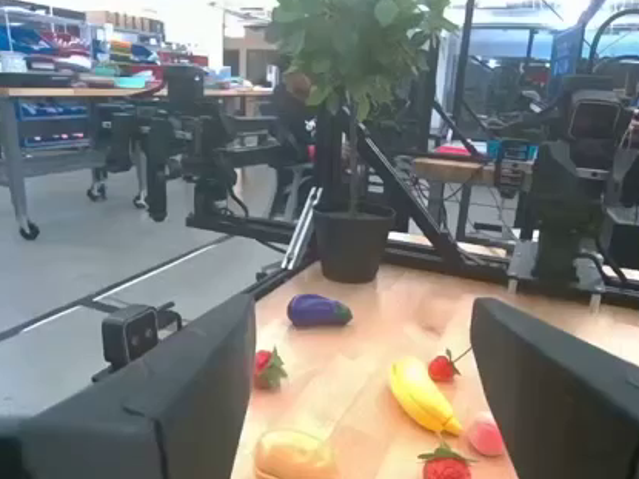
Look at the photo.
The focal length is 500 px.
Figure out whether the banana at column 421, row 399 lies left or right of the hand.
Right
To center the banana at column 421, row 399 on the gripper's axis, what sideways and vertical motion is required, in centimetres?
Right: 7.6 centimetres, down: 20.6 centimetres
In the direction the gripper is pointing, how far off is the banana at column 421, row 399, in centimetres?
Approximately 24.5 centimetres
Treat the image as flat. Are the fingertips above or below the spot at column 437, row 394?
Above
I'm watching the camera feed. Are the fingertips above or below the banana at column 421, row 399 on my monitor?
Above
